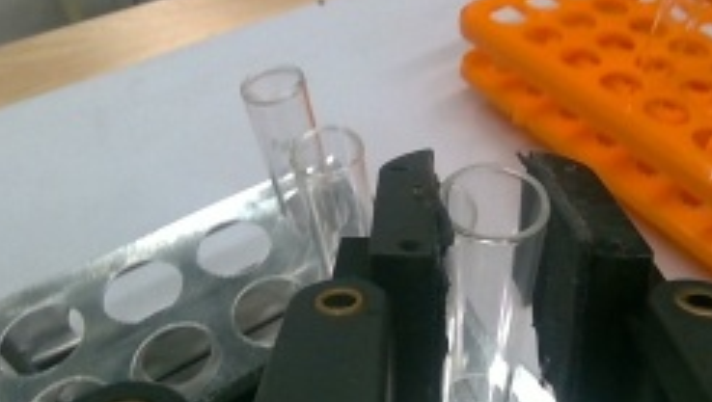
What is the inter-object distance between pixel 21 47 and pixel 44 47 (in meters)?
0.015

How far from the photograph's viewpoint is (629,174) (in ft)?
0.797

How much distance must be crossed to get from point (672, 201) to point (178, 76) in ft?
0.837

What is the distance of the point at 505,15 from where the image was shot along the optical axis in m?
0.301

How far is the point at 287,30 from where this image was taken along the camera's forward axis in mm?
375

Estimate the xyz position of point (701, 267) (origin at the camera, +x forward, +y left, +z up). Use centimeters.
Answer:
(23.5, -13.7, -2.6)

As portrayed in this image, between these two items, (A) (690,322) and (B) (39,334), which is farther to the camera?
(B) (39,334)

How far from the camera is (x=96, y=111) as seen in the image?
331 mm

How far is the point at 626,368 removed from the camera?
0.253ft

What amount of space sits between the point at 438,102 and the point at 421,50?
5.0cm

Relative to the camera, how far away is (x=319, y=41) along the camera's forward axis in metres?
0.365

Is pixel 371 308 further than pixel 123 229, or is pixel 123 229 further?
pixel 123 229

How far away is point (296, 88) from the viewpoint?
14.5 centimetres

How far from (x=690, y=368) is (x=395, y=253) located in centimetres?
3.6

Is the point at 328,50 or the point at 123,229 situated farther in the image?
the point at 328,50

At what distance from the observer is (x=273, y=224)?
167 millimetres

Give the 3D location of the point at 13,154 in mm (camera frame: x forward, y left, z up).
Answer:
(310, 160, 22)
